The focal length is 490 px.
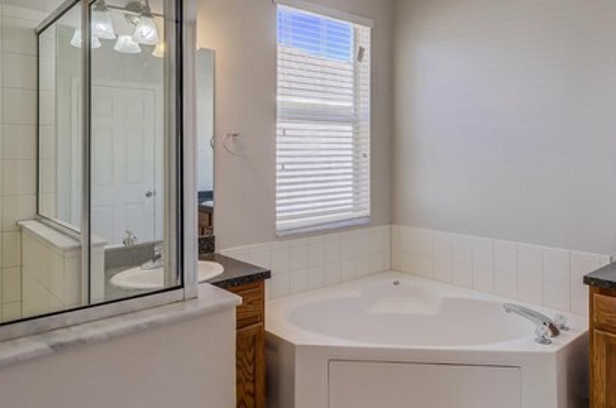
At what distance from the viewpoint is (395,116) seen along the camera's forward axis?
3.67 meters

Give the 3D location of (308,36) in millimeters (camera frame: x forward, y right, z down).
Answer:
(3157, 3, -1069)

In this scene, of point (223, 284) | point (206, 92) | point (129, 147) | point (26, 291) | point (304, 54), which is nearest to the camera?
point (26, 291)

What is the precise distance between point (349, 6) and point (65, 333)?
114 inches

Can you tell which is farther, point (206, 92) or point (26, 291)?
point (206, 92)

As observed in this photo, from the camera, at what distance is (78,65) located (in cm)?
203

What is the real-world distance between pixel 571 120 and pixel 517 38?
612mm

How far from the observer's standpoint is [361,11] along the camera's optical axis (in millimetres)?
3405

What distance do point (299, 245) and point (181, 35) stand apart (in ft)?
6.32

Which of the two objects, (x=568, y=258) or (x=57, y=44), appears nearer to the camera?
(x=57, y=44)

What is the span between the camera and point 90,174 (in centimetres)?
199

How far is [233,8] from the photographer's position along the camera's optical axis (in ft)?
9.05

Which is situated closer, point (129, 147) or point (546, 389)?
point (129, 147)

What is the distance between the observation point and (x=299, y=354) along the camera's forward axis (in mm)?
2347

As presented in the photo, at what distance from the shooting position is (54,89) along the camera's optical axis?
2.04 meters

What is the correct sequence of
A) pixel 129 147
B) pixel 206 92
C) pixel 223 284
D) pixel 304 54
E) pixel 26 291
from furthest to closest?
1. pixel 304 54
2. pixel 206 92
3. pixel 223 284
4. pixel 129 147
5. pixel 26 291

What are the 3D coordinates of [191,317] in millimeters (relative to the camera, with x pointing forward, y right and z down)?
(1259, -306, 298)

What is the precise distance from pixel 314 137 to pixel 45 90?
5.40ft

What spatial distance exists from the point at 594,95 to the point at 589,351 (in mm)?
1357

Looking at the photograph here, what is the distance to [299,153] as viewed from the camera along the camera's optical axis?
3.14 m

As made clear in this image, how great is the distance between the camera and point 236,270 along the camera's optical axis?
2378mm

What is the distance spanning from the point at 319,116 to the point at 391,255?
1.22m

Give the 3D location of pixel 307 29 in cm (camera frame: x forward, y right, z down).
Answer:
(315, -1, -111)
